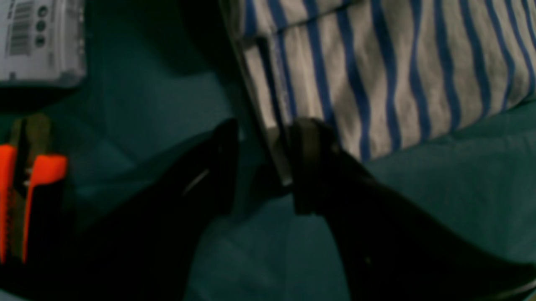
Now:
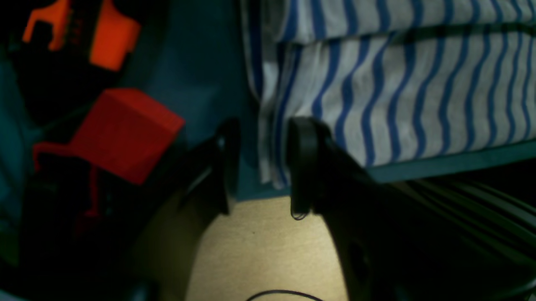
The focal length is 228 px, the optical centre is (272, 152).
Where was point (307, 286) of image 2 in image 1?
out of view
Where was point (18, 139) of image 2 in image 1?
out of view
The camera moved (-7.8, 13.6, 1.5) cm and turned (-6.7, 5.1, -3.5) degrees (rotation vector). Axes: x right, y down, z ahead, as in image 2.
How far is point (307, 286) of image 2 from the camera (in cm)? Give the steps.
In image 1: out of view, so can't triangulate
Depth ≈ 119.9 cm
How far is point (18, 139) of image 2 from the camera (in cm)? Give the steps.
In image 1: out of view, so can't triangulate
Depth ≈ 11.2 cm
